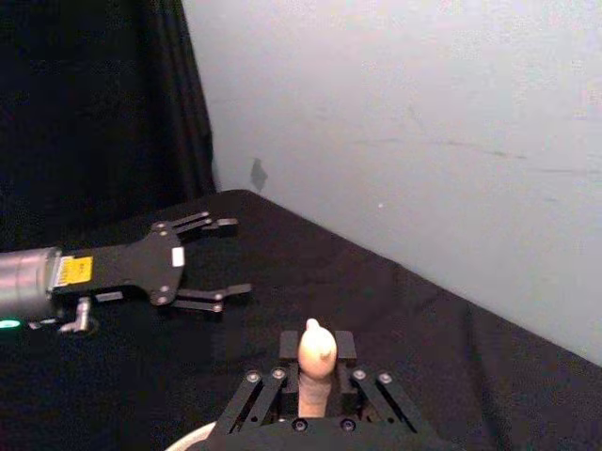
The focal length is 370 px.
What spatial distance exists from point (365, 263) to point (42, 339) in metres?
0.403

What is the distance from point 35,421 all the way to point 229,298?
0.685 feet

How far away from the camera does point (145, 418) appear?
31.7 cm

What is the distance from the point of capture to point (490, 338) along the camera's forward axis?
371 mm

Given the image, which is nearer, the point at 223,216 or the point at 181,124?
the point at 223,216

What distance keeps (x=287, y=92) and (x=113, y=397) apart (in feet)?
1.574

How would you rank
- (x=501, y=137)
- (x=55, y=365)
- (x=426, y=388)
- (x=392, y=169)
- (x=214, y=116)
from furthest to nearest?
(x=214, y=116) → (x=392, y=169) → (x=55, y=365) → (x=501, y=137) → (x=426, y=388)

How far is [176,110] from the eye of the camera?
841 mm

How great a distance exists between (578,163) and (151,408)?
42.2 cm

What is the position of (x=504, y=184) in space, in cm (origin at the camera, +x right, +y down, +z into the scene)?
(20.2, -4.0, 36.0)

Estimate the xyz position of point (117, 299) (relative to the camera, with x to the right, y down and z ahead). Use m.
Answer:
(-0.145, 0.059, 0.293)

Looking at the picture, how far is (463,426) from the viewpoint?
11.48 inches

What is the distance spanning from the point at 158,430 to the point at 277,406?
0.779 feet

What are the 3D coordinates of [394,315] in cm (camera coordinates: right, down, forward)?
(10.7, 10.0, 41.5)

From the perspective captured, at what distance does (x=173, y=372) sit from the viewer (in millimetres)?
364

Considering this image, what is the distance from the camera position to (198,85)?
842 mm

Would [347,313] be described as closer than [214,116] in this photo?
Yes

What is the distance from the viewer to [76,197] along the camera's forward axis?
0.815m

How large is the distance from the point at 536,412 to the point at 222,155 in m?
0.768

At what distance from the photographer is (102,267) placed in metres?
0.292

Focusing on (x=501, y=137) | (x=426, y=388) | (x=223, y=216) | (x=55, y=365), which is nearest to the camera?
(x=426, y=388)

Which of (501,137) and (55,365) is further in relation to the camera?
(55,365)

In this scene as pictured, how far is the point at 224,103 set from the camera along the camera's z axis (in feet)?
2.582
